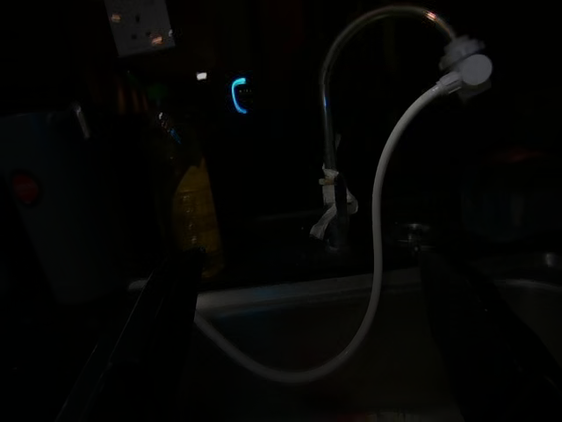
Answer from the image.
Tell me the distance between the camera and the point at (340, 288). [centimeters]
44.1 cm.
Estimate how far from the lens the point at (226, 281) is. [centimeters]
46.2 cm.
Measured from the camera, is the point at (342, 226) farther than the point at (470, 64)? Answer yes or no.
Yes.
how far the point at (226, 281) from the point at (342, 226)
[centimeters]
16.6 cm.
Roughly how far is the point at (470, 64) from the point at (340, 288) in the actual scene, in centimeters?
28.1 cm.
